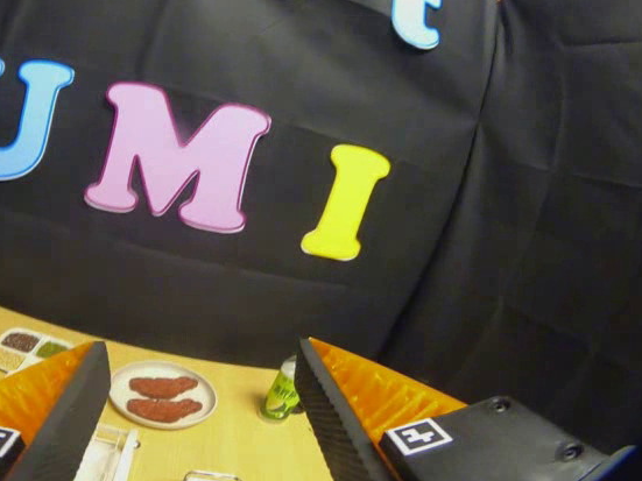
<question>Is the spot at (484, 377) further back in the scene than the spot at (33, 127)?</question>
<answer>yes</answer>
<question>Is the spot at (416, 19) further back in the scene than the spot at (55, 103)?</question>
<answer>yes</answer>
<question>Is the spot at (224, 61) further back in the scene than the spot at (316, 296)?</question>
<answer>no</answer>
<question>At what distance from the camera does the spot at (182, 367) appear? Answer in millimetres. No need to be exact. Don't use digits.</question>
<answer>six hundred ninety-four millimetres</answer>
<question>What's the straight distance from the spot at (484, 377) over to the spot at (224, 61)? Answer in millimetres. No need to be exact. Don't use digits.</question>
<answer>one thousand fifty-three millimetres</answer>
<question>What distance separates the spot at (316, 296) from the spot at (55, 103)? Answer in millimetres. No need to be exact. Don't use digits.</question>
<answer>eight hundred five millimetres</answer>
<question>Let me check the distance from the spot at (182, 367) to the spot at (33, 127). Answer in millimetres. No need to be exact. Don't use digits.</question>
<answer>six hundred sixty-five millimetres</answer>
